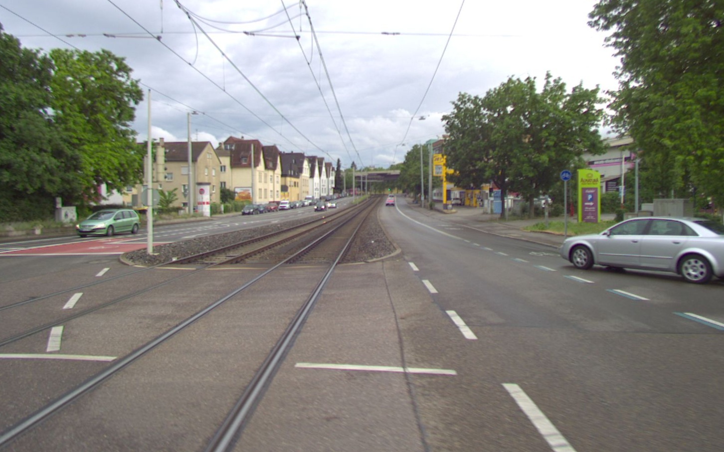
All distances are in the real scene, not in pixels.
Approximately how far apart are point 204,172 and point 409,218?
1595 inches

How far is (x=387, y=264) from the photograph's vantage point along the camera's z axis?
12139 millimetres

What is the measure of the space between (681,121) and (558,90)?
26.6 m

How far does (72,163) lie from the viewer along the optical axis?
36180mm

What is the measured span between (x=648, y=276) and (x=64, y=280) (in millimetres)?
12377

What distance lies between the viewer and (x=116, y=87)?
38.3 m

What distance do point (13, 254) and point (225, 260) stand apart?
21.6ft

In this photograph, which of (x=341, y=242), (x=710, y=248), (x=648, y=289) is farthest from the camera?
(x=341, y=242)

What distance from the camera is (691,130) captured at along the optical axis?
14.0 meters

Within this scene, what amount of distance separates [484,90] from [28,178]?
35325 millimetres

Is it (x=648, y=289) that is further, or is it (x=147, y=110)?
(x=147, y=110)

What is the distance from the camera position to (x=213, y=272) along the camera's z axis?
10714 millimetres

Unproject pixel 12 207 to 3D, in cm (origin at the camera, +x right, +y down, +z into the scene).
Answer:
(-2313, -120, 3247)

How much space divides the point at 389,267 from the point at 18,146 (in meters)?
32.4

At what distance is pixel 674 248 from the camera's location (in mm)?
11170

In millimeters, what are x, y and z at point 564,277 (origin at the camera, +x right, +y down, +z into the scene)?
(4192, 1026, 10447)

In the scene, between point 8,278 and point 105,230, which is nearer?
point 8,278

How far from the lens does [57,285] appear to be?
8.98 m

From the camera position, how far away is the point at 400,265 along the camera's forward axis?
12.0m

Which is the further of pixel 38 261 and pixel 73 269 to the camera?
pixel 38 261

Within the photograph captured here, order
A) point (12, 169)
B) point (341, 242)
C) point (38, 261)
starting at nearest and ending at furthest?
1. point (38, 261)
2. point (341, 242)
3. point (12, 169)

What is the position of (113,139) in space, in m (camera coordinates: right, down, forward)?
(-20.72, -7.04, 40.77)

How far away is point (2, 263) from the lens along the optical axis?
1278 centimetres
